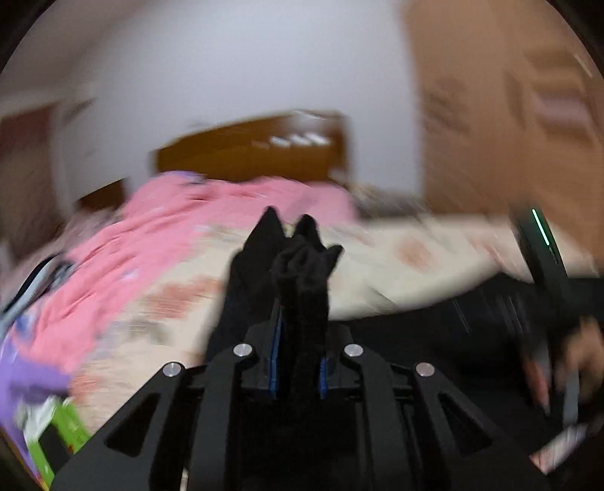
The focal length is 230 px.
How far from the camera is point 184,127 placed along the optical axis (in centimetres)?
175.0

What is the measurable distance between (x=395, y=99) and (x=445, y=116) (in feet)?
1.77

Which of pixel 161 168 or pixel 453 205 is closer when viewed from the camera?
pixel 453 205

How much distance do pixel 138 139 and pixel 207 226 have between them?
6.830 ft

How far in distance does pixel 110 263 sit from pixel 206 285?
1.677 ft

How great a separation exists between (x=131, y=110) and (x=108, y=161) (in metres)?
0.71

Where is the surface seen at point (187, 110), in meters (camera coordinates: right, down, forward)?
(-1.041, -1.236, 1.685)

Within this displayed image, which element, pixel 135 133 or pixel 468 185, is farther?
pixel 135 133

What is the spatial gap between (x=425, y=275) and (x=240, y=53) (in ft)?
7.03

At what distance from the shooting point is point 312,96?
1.55 m

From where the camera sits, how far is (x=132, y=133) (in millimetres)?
1808

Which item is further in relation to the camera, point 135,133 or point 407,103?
point 135,133

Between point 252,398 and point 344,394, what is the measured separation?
2.9 cm

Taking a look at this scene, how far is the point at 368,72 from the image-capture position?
1.39m

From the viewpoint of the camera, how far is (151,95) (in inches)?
64.39

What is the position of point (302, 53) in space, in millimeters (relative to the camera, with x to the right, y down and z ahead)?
(8, -1535, 1394)

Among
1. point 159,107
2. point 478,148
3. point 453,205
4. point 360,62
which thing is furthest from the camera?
point 159,107

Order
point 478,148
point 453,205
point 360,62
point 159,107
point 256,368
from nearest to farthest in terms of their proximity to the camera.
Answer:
point 256,368
point 478,148
point 453,205
point 360,62
point 159,107

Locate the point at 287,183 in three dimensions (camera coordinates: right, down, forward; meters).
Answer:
(-0.088, -0.378, 1.399)

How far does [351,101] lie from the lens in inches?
59.79

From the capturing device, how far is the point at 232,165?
168.7cm

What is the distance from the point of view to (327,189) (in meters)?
1.47

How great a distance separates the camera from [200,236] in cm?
68.8
